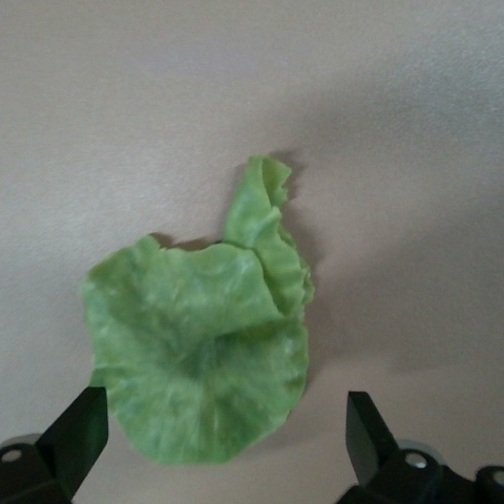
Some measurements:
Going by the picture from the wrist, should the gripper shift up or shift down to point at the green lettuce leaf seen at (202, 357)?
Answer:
up
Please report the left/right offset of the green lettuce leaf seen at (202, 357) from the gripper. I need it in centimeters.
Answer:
left 1.2
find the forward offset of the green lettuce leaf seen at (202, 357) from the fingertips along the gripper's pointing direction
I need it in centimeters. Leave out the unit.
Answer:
1.8
